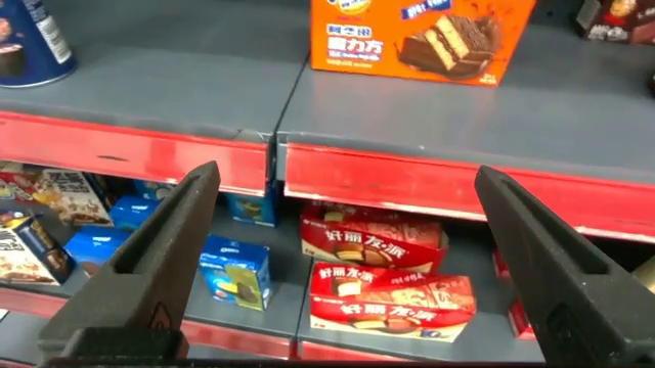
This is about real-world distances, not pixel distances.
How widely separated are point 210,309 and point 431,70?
18.24 inches

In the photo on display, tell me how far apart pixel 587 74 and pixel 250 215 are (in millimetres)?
517

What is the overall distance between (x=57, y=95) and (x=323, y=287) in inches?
13.55

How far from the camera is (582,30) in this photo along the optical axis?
1.123 feet

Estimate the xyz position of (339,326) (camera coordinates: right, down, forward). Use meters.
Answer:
(0.020, 0.208, 0.486)

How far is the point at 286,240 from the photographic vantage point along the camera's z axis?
59.6cm

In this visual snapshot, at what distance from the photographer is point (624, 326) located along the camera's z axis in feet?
0.204

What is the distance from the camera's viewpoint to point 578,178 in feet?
0.660

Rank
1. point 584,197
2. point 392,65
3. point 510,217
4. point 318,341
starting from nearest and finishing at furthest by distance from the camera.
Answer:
point 510,217 → point 584,197 → point 392,65 → point 318,341

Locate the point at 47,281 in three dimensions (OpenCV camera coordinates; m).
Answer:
(-0.442, 0.154, 0.526)

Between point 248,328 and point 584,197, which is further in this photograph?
point 248,328

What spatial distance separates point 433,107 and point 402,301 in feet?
0.907

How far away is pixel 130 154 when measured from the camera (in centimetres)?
23.6

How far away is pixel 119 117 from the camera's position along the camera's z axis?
23.1 cm

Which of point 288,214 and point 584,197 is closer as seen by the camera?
point 584,197

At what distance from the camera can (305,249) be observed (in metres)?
0.572

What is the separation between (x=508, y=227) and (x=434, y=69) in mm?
200

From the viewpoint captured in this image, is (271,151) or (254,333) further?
(254,333)

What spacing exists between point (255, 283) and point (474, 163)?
1.152ft

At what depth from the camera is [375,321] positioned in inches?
18.22

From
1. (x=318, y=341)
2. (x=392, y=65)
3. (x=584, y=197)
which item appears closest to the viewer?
(x=584, y=197)

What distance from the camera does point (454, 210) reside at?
0.703 ft

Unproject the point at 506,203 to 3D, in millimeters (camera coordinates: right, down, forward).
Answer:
(55, 6, 100)
